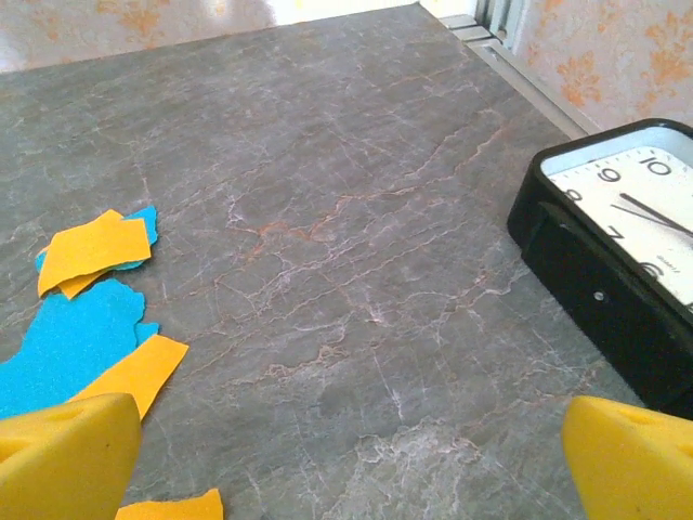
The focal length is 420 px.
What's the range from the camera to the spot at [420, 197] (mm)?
247 mm.
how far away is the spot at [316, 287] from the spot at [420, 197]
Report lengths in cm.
8.5 cm.
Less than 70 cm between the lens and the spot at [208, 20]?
Yes.
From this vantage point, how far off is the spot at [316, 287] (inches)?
8.2 in.
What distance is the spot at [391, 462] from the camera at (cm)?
15.8 cm.
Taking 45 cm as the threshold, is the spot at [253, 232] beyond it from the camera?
No.
